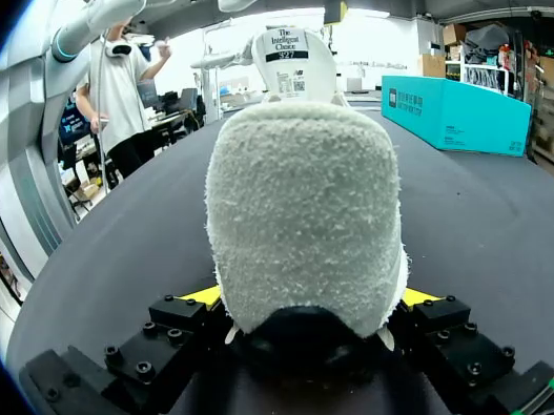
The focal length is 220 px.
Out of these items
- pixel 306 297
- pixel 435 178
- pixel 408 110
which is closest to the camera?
pixel 306 297

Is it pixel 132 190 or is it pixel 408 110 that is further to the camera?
pixel 408 110

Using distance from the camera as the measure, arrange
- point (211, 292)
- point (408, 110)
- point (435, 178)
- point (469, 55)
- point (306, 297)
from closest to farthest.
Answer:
point (306, 297), point (211, 292), point (435, 178), point (408, 110), point (469, 55)

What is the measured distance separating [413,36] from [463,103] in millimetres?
4907

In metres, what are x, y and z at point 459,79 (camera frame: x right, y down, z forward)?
(3.239, -2.423, 2.485)

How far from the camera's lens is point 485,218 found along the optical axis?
0.504 ft

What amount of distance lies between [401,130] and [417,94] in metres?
0.107

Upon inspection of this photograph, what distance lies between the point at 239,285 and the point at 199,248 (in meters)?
0.134

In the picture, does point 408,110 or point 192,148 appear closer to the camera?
point 408,110

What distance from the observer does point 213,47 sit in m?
1.558

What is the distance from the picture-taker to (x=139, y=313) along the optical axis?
0.132 metres

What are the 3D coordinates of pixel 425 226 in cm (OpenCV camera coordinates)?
(13.3, 1.8, 16.7)

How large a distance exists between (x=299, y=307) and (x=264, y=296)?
0.037ft

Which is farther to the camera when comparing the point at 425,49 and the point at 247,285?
the point at 425,49

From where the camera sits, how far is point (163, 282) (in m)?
0.158

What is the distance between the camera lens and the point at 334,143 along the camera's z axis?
0.053 meters

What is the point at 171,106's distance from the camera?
3.513m

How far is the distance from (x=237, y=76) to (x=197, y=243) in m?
4.512

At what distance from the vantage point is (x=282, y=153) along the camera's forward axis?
0.181 feet

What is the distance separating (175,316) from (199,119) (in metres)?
2.684

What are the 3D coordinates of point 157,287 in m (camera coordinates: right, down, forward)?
(-0.100, 0.064, 0.154)

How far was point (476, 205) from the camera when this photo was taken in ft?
0.570

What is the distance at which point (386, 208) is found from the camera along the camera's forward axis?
0.192 feet
